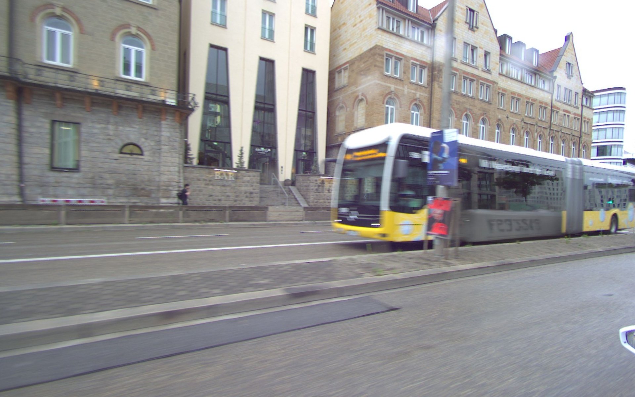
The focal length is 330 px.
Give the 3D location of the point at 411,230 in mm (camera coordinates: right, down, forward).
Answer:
(2459, 762, 8749)

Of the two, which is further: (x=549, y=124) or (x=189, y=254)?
(x=549, y=124)

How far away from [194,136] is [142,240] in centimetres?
1519

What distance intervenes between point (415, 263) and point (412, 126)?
4256 mm

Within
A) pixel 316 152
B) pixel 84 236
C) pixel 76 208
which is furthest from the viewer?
pixel 316 152

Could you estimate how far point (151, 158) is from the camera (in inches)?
696

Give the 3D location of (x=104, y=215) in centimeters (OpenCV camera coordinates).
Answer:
(-891, 58, 1344)

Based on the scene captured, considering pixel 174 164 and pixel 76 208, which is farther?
pixel 174 164

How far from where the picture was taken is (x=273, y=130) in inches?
1064

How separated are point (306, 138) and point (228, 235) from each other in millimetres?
64621

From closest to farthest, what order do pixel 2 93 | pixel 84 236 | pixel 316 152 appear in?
1. pixel 84 236
2. pixel 2 93
3. pixel 316 152

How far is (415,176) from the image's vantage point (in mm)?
8672

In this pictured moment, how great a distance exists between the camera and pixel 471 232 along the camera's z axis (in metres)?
10.3

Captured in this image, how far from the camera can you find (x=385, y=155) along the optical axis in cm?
964

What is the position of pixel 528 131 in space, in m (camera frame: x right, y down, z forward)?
(24.04, -7.64, 37.55)

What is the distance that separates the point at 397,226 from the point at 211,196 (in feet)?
46.3

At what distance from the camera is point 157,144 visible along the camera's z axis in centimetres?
1781

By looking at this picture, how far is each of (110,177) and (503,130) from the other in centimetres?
3594

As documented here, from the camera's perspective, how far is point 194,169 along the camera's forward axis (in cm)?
1932

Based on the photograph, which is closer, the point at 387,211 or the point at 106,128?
the point at 387,211

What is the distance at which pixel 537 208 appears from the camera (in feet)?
40.0

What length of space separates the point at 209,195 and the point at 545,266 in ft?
56.9

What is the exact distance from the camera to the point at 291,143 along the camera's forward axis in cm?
2749
